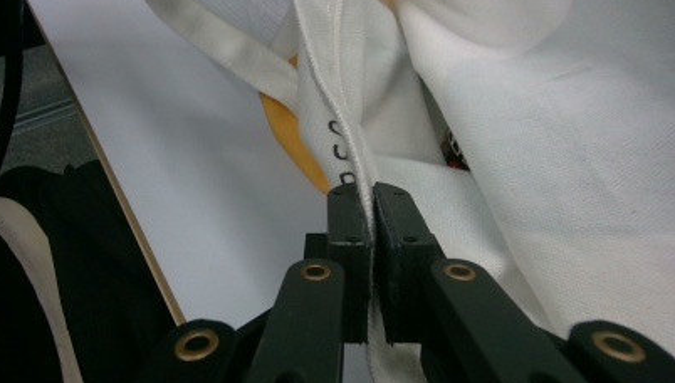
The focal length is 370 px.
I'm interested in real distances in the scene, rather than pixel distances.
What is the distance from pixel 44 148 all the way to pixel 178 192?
1228mm

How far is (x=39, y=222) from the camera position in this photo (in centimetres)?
29.1

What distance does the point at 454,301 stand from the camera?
6.4 cm

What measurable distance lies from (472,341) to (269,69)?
199mm

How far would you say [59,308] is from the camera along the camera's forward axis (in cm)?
24.1

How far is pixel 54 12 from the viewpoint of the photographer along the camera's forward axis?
319 millimetres

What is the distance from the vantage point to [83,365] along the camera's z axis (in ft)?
0.714

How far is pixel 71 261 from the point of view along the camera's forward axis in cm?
26.9

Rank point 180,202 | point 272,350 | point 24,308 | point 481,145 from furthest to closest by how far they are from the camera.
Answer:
point 24,308
point 180,202
point 481,145
point 272,350

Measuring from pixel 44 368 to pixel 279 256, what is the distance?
0.155 metres

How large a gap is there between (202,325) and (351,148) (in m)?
0.072

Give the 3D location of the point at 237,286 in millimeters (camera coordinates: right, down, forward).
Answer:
(-48, 45, 174)

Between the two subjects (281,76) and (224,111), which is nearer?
(281,76)

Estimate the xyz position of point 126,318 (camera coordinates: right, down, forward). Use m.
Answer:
(-0.143, 0.086, 0.244)

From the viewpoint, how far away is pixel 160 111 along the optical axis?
0.804ft

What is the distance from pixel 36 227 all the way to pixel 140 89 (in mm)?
144

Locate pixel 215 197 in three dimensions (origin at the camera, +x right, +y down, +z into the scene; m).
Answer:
(-0.068, 0.003, 0.204)

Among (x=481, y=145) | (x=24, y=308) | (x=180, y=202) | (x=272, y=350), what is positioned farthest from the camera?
(x=24, y=308)

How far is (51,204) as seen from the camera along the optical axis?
0.306 m

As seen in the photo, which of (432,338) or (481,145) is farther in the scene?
(481,145)

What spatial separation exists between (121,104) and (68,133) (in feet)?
3.796

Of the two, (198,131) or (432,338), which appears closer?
(432,338)

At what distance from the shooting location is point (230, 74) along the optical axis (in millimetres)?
274
